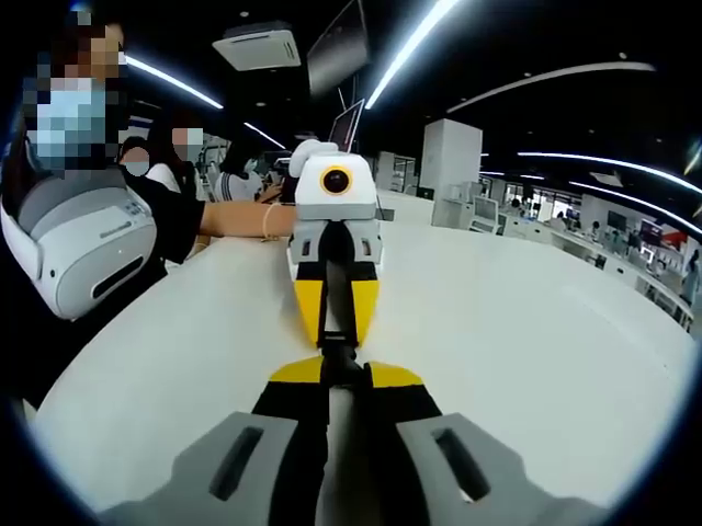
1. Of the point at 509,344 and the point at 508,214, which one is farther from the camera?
point at 508,214
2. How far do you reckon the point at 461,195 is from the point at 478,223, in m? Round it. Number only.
1.2
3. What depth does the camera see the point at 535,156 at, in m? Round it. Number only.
3.6
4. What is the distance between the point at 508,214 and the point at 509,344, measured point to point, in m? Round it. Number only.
3.5
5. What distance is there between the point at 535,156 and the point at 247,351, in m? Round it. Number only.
6.0
